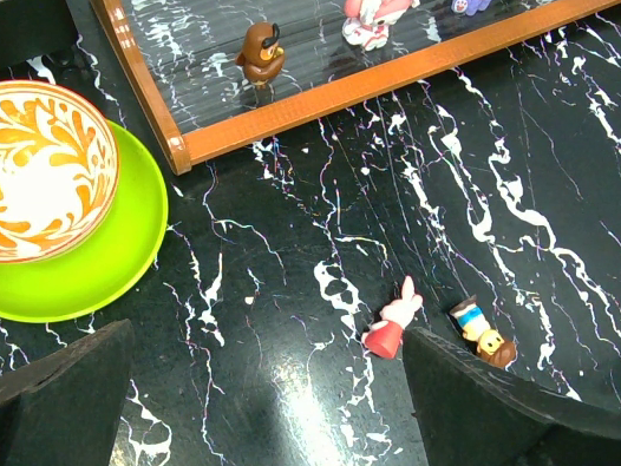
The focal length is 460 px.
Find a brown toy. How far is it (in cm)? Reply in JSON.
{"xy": [261, 54], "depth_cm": 30.5}
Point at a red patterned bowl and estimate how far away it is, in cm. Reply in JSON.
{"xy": [13, 166], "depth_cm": 30.0}
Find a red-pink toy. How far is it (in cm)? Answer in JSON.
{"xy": [393, 323], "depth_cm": 30.7}
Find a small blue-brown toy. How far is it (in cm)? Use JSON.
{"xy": [482, 332], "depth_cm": 31.4}
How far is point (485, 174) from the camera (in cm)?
36.7
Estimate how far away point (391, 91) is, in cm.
37.7
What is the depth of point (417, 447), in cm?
30.6
